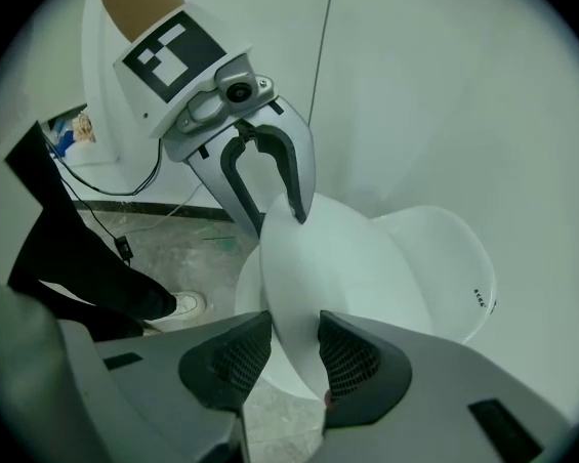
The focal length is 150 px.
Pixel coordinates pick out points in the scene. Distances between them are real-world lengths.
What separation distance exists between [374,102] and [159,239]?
1.063m

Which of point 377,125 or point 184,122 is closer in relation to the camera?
point 184,122

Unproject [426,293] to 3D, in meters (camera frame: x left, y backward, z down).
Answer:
(-0.346, -0.291, 0.154)

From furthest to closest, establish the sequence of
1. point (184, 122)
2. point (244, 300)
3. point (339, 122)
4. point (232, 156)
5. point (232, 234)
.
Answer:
1. point (232, 234)
2. point (339, 122)
3. point (244, 300)
4. point (232, 156)
5. point (184, 122)

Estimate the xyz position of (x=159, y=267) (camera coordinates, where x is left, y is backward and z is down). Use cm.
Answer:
(57.2, -55.9, 15.2)

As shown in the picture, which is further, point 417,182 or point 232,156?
point 417,182

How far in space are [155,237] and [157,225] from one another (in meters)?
0.064

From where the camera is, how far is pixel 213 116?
94 mm

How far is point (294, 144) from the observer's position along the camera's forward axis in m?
0.125

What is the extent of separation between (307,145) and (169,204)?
2.614 feet

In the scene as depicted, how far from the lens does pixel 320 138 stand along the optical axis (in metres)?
0.535

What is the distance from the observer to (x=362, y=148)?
1.854ft

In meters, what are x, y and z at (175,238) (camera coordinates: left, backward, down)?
(0.541, -0.648, 0.027)

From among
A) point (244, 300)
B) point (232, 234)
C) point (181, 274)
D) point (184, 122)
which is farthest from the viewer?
point (232, 234)

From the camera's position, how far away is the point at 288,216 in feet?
0.495

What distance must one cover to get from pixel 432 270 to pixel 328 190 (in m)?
0.558

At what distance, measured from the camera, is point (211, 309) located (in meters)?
0.543

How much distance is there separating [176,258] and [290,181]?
703mm

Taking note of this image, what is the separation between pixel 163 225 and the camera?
2.160 feet

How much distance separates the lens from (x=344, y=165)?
0.630 m

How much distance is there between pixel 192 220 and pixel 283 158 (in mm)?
758

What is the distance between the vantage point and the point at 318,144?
55.5 centimetres

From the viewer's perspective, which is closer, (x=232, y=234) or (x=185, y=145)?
(x=185, y=145)
